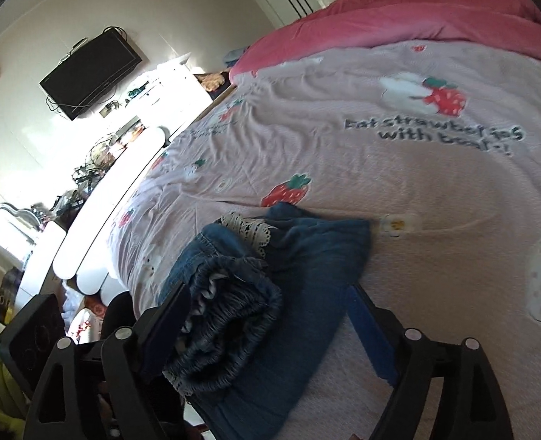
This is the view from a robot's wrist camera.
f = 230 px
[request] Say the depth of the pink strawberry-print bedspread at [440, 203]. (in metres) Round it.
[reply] about 0.16 metres
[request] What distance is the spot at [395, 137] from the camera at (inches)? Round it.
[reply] about 10 inches
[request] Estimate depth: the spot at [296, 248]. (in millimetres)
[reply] about 195 millimetres
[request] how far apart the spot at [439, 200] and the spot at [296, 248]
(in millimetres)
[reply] about 139 millimetres
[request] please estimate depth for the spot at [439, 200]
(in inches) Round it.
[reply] about 7 inches
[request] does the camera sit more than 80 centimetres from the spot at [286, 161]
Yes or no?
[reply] no
